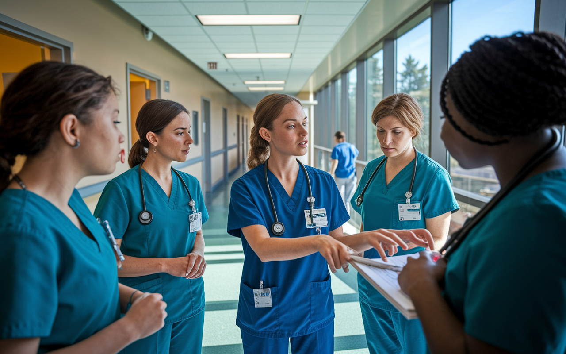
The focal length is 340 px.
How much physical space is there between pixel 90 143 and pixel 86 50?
322 cm

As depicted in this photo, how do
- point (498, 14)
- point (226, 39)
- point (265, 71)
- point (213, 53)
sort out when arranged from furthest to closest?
point (265, 71) > point (213, 53) > point (226, 39) > point (498, 14)

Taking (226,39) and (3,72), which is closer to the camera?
(3,72)

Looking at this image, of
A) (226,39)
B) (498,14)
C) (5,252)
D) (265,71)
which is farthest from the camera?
(265,71)

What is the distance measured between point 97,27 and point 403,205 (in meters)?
3.65

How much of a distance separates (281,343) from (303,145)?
81cm

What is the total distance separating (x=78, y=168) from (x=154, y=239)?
0.71 meters

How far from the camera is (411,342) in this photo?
145cm

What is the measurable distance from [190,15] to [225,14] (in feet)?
1.40

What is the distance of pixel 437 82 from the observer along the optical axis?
11.7 ft

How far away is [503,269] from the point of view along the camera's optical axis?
22.4 inches

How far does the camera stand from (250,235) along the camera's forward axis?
1287 mm

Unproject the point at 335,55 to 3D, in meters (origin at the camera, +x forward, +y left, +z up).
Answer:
(6.97, -1.07, 2.49)

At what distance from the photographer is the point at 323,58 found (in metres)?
6.57

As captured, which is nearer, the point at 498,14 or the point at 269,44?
the point at 498,14

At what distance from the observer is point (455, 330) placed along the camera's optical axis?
66cm

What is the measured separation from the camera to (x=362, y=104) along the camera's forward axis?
6688 millimetres

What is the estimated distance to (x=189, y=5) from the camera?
364 centimetres

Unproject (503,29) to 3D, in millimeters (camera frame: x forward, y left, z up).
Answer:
(2730, -1768, 1181)

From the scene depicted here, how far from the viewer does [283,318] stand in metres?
1.34

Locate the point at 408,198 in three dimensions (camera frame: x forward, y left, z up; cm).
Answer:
(165, -61, -10)

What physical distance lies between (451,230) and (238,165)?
13.4 m
